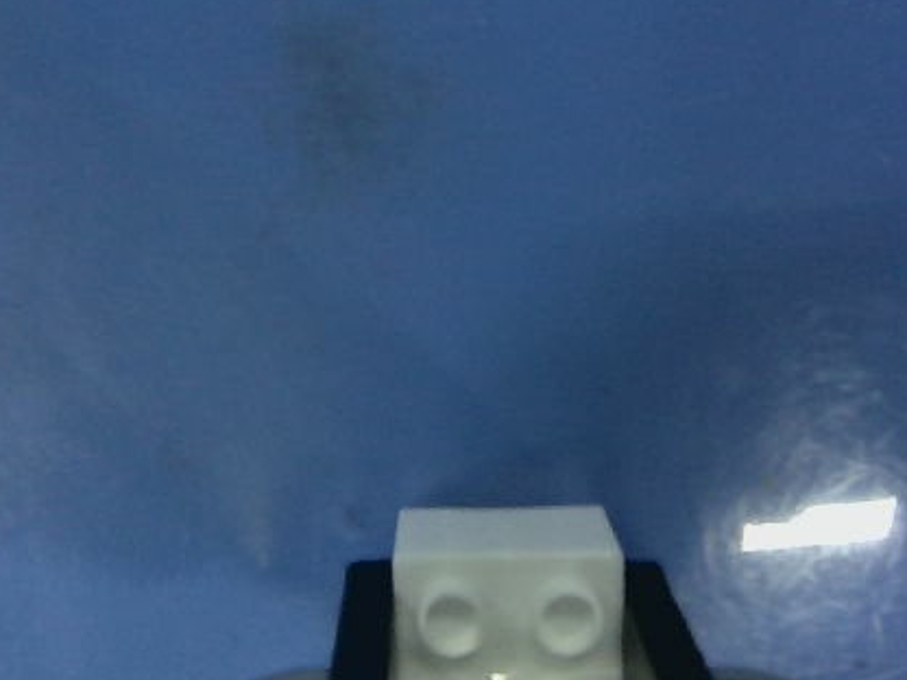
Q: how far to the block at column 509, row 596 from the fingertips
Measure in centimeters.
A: 1.9
